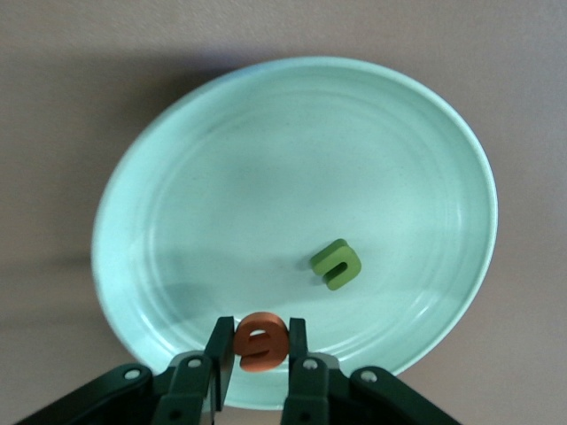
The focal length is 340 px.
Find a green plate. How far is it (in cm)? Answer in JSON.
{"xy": [292, 155], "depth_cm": 16.7}
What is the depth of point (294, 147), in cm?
16.6
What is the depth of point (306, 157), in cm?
16.9
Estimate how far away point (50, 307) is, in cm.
18.8
